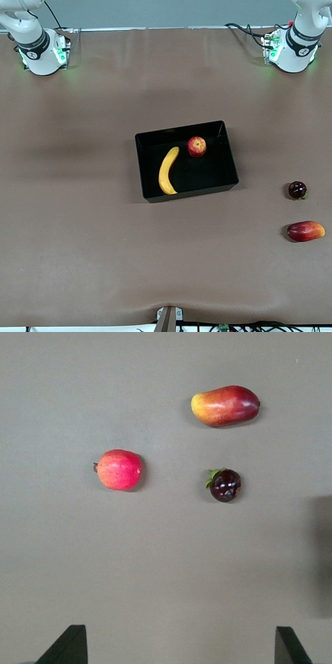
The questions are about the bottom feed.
I'd like to know the width of the red round fruit at (120, 469). Roughly is fine. Use a full sentence.
=> A grasp on the red round fruit at (120, 469) requires a jaw opening of about 9 cm.
